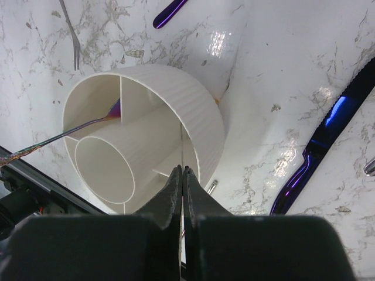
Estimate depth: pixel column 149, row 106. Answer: I'd estimate 21.5 cm.
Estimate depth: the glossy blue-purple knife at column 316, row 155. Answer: I'd estimate 22.0 cm.
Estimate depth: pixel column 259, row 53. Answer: I'd estimate 21.0 cm.
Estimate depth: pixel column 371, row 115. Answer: I'd estimate 19.3 cm.
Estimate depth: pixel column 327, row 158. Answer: I'd estimate 22.1 cm.
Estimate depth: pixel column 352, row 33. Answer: I'd estimate 17.7 cm.
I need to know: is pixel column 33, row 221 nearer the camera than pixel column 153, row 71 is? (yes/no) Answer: yes
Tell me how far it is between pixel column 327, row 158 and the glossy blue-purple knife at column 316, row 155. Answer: About 1.2 cm apart.
